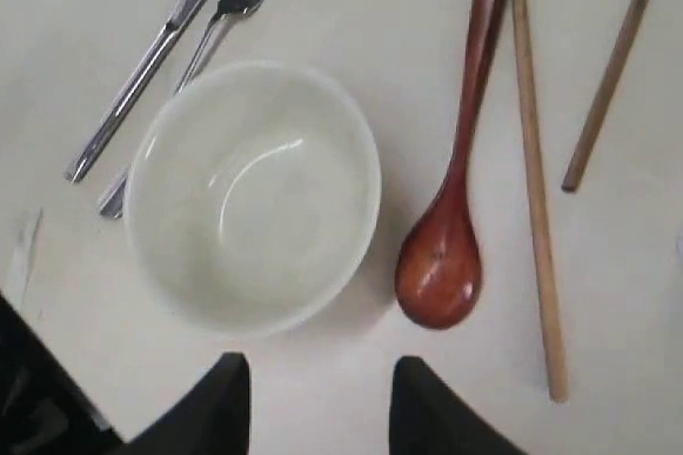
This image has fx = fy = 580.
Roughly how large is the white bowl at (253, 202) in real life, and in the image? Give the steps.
True size ≈ 12.5 cm
Edges: (225, 336), (279, 65)
Apparent size = √((279 - 225)² + (336 - 65)²) = 276 px
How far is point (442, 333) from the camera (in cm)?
27.6
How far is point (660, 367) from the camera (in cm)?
24.9
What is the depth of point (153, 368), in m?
0.33
